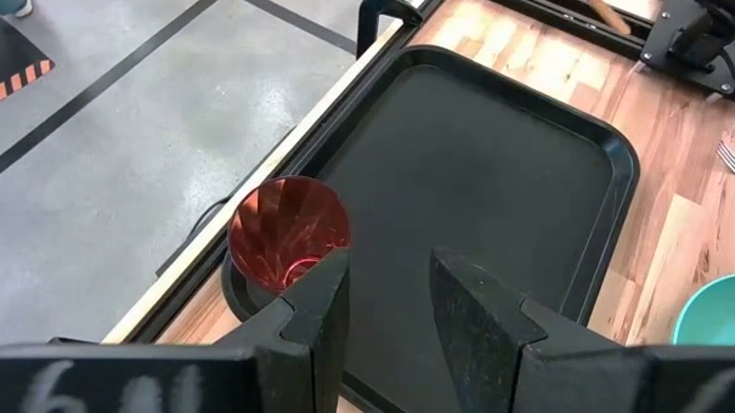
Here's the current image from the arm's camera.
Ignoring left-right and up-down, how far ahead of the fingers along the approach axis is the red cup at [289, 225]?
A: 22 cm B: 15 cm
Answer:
A
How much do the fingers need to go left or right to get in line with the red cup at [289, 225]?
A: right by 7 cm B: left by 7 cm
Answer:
B
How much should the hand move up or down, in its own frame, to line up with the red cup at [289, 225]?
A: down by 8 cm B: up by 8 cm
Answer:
A
